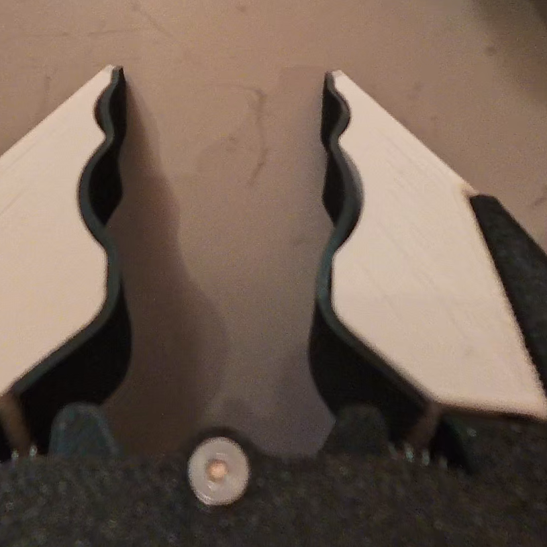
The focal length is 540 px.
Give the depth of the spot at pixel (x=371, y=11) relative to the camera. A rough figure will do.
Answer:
around 6 inches
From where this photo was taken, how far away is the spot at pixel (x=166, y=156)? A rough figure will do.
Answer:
around 6 inches
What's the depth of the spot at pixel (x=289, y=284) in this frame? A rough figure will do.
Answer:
around 6 inches
